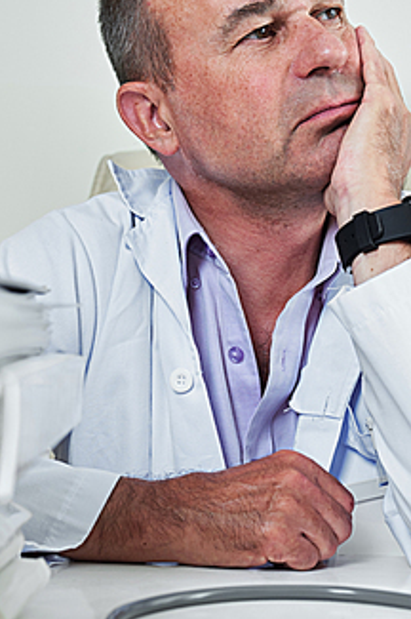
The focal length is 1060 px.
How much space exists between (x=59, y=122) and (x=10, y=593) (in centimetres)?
189

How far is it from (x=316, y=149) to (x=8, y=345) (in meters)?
0.92

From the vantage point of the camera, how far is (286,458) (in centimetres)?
91

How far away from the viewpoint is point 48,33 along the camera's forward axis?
2314 mm

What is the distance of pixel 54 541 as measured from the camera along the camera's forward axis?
807mm

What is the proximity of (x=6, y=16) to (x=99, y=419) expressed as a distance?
1329 mm

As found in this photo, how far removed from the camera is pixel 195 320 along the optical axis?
136 cm

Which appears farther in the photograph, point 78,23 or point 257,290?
point 78,23

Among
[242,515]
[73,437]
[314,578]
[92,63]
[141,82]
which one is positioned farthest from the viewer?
[92,63]

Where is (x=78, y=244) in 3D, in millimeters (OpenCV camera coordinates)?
(-160, -82, 1362)

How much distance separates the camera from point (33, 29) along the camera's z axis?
2.32 metres

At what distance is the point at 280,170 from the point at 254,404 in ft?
0.97

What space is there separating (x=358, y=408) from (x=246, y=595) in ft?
2.02

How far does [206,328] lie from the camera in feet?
4.48

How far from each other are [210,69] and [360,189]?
337mm

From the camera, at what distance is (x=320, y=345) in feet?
3.98

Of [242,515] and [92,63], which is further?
[92,63]

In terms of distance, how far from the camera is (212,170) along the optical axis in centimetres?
140

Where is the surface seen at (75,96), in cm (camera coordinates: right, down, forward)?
(-28, -46, 231)

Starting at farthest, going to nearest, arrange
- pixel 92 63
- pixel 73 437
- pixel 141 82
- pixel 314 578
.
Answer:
pixel 92 63 > pixel 141 82 > pixel 73 437 > pixel 314 578

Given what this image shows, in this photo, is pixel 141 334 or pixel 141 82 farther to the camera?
pixel 141 82

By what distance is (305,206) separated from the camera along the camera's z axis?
1.35 metres

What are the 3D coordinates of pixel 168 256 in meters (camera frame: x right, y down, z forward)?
(-0.04, -0.06, 1.29)
